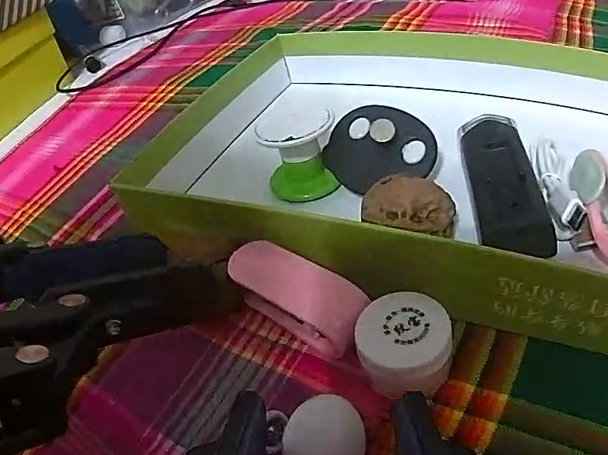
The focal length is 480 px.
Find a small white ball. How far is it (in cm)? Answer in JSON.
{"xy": [326, 436], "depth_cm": 11.4}
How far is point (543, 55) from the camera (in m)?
0.196
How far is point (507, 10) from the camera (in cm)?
32.6
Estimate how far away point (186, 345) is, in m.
0.165
